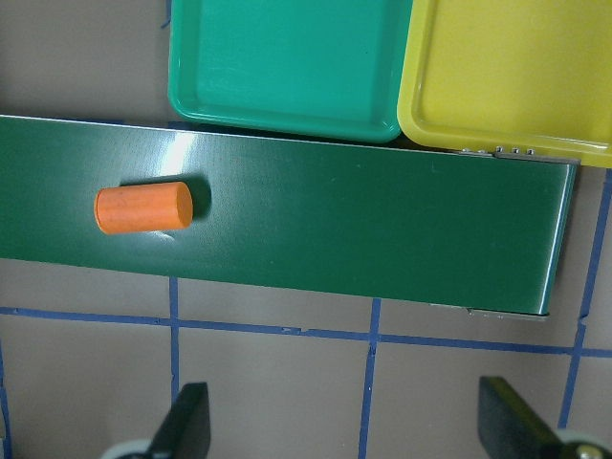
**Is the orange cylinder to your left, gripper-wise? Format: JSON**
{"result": true}

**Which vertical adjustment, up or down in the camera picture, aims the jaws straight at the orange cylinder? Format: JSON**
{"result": "up"}

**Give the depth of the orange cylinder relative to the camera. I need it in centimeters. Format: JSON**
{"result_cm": 42.0}

